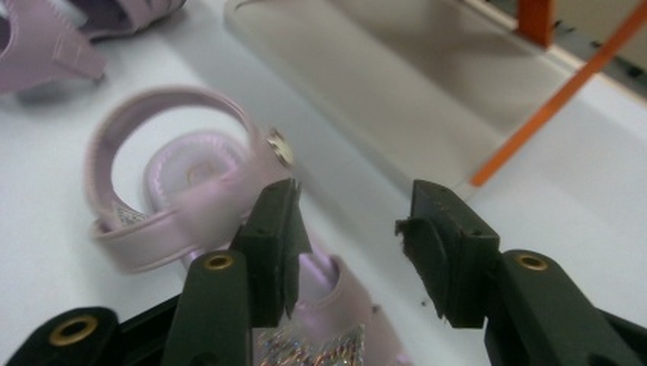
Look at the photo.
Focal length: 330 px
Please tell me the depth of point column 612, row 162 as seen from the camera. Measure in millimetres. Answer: 262 millimetres
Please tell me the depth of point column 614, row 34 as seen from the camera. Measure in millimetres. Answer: 167 millimetres
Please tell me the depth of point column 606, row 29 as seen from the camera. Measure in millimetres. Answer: 1278 millimetres
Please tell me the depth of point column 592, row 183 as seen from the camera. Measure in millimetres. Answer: 244 millimetres
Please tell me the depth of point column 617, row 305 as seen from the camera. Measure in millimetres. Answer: 189 millimetres
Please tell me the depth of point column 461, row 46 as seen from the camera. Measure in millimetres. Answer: 307 millimetres
